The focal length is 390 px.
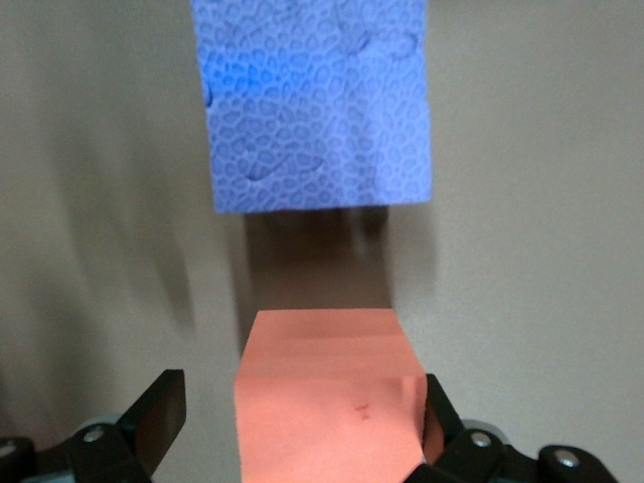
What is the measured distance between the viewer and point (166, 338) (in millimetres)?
182

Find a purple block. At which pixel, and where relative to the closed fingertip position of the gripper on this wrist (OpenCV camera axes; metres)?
(317, 101), offset (0.008, -0.100, -0.062)

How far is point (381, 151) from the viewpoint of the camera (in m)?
0.10

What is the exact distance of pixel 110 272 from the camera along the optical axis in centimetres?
17.5

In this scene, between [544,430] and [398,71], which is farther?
[544,430]

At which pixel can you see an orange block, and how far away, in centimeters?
(327,404), 12.5 centimeters

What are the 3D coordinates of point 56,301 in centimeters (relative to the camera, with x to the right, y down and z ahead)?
(-12.3, 2.6, 17.8)

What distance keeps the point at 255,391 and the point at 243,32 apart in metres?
0.10

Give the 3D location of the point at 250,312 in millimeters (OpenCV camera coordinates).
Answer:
(-35, 31, 179)

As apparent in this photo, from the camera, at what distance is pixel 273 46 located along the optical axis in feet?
0.33

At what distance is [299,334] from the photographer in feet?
0.51

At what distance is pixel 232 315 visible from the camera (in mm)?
180

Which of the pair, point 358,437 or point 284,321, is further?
point 284,321

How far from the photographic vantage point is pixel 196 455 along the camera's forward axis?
196mm

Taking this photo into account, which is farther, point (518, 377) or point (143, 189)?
point (518, 377)

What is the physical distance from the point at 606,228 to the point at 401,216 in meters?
0.09

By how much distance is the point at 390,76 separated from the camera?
0.332 feet

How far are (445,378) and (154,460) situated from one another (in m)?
0.13

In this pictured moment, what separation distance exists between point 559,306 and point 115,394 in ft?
0.71
